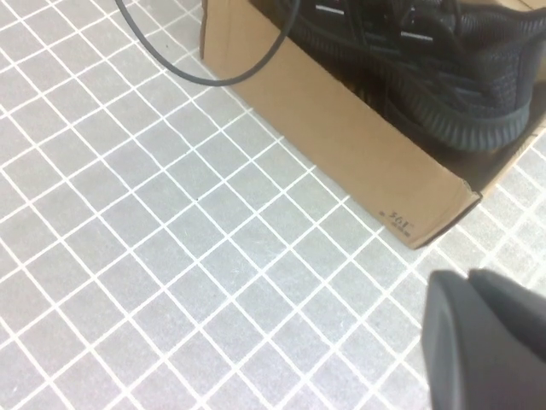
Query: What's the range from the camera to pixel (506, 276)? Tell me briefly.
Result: The distance between the lens and pixel (506, 276) is 53.0 cm.
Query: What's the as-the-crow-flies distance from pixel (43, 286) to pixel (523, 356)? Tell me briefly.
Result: distance from pixel (43, 286) to pixel (523, 356) is roughly 44.7 cm
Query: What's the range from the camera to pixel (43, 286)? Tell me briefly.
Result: Looking through the camera, pixel (43, 286) is about 45.1 cm away.
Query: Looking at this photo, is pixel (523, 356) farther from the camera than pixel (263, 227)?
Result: No.
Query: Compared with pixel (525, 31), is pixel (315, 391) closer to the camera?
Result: No.
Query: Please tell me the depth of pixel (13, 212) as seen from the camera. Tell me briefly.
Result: Pixel (13, 212) is at a depth of 47.4 cm.
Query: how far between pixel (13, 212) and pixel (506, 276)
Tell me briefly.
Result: The 3D distance between pixel (13, 212) and pixel (506, 276) comes to 48.5 cm.
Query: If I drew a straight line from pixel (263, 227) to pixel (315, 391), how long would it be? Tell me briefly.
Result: Going straight from pixel (263, 227) to pixel (315, 391) covers 15.9 cm.
